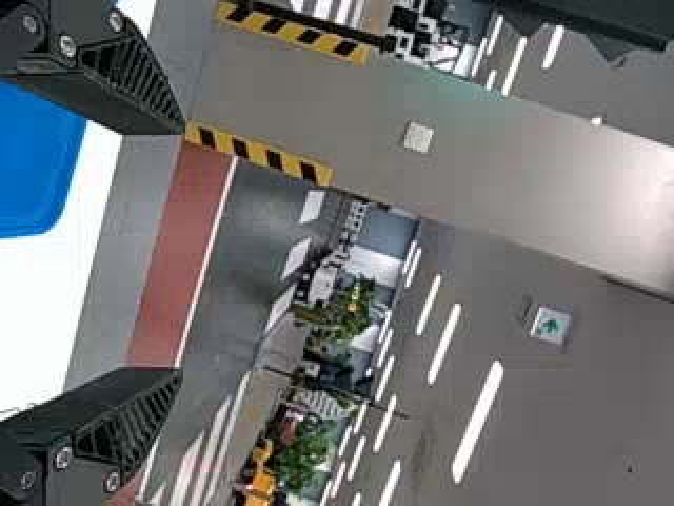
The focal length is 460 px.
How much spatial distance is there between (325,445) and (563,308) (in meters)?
9.196

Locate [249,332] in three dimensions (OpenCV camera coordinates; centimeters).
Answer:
(-112.7, 102.1, 592.4)

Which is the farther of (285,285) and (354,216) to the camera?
(354,216)

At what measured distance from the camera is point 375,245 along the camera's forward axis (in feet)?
50.330

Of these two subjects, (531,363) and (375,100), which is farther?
(531,363)

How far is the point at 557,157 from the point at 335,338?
25.744 feet

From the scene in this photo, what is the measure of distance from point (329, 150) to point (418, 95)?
51.3cm

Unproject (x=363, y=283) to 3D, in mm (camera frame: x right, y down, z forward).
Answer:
(625, 720, 10796)

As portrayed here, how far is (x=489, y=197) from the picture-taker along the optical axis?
2248mm

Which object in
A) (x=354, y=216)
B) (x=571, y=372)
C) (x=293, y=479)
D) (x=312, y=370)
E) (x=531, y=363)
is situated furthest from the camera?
(x=354, y=216)

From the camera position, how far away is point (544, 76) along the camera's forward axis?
6102 millimetres

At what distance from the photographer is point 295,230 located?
271.96 inches

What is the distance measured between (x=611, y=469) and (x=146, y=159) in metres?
2.800

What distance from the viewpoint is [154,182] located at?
2.249 metres

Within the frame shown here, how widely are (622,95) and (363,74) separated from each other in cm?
262.9

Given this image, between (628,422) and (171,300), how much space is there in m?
2.836

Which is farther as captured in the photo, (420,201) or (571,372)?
(571,372)

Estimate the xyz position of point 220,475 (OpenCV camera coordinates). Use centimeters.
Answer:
(-178.0, 339.3, 696.3)

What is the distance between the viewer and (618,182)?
217.5 centimetres

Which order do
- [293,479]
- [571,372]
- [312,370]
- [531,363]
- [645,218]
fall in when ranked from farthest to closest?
[312,370] > [293,479] > [531,363] > [571,372] > [645,218]

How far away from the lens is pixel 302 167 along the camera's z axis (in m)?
2.337

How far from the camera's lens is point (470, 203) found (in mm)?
2262

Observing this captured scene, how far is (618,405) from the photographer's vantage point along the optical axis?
2.457m
